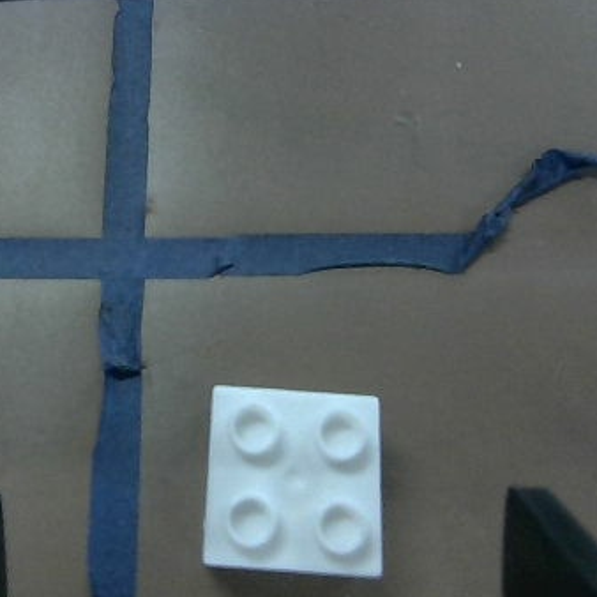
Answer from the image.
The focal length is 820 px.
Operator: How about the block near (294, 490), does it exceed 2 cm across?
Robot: Yes
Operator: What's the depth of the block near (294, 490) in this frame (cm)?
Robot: 15.1
